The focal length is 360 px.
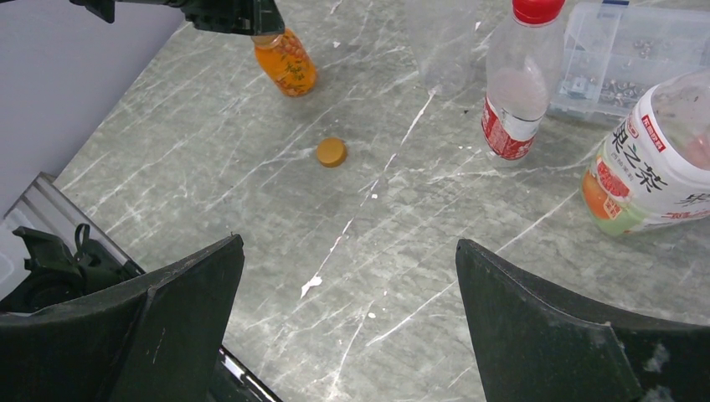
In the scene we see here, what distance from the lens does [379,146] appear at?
479mm

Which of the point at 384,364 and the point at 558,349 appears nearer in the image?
the point at 558,349

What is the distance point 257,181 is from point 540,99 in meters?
0.368

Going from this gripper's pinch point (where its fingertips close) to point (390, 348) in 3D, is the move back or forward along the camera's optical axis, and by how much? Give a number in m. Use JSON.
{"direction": "forward", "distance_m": 0.245}

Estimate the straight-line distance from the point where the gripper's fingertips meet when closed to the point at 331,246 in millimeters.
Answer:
306

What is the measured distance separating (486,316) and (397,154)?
36.9 centimetres

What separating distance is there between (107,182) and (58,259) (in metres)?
0.220

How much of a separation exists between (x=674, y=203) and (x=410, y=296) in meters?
0.249

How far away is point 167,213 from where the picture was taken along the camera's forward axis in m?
0.534

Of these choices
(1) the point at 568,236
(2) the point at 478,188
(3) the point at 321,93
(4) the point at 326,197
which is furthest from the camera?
(3) the point at 321,93

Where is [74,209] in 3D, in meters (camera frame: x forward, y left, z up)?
(0.584, 0.467, -0.017)

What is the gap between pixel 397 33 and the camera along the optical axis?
53.3 cm

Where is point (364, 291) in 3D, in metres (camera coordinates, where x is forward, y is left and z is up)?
(0.422, -0.004, -0.106)

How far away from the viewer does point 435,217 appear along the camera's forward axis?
0.429 metres

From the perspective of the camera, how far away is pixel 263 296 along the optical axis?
45.2 cm

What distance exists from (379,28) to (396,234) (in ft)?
1.049

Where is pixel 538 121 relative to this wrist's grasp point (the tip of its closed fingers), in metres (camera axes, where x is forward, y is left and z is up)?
(0.162, -0.158, 0.086)

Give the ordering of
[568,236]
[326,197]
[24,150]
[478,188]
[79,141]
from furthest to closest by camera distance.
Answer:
[79,141] > [24,150] > [326,197] > [478,188] > [568,236]

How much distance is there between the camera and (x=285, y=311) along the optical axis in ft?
1.438

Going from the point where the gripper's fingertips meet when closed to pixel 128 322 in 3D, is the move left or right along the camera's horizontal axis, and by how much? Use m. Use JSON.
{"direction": "left", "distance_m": 0.045}

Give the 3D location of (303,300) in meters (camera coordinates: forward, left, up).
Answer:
(0.437, 0.070, -0.121)

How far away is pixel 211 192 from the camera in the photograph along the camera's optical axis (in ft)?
1.725

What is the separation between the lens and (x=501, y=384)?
3.94 inches

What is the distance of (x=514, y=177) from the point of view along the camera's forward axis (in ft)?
1.382

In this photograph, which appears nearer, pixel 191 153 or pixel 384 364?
pixel 384 364

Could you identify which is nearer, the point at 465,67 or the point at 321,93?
the point at 465,67

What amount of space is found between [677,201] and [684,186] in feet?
0.084
